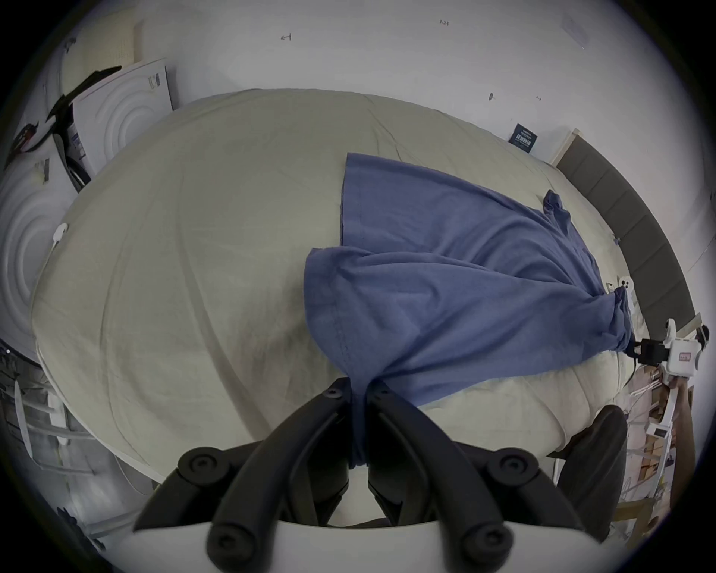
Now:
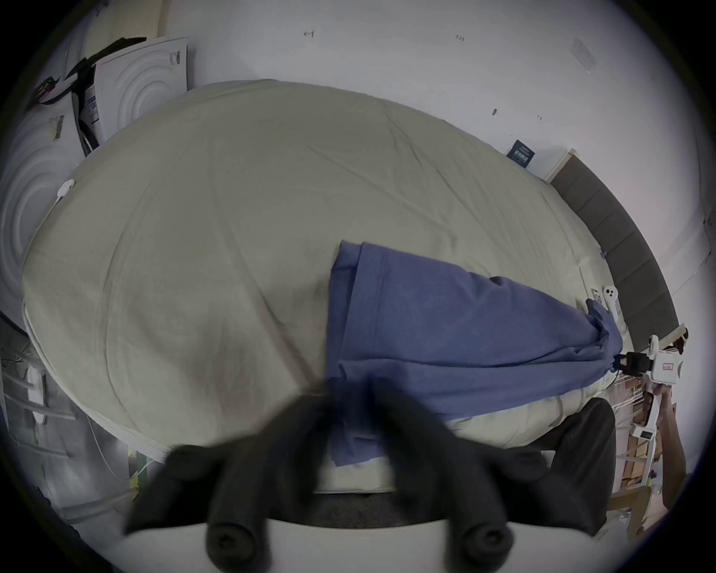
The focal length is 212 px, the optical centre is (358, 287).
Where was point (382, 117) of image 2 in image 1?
[366, 116]
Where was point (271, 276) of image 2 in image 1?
[234, 335]
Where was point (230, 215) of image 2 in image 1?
[195, 266]
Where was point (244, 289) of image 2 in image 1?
[211, 350]
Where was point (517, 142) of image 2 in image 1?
[518, 126]
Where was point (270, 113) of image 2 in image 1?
[244, 131]
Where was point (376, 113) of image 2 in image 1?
[359, 113]
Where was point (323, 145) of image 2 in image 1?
[295, 162]
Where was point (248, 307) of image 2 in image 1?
[215, 369]
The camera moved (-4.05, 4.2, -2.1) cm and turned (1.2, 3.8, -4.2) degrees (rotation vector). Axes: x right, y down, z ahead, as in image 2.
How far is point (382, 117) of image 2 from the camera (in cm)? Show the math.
Same point in image 1: (366, 116)
Lens distortion: too large to triangulate
Depth ≈ 45.0 cm
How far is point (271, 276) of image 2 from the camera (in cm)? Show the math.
Same point in image 1: (234, 335)
Lens distortion: too large to triangulate
Depth ≈ 16.0 cm
